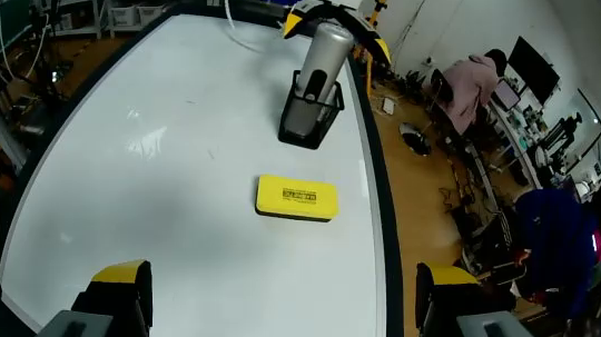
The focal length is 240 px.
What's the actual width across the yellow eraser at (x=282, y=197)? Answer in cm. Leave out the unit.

5.2

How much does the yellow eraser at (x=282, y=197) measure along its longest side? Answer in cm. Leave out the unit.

10.8

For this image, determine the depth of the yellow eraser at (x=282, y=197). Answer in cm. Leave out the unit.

29.8

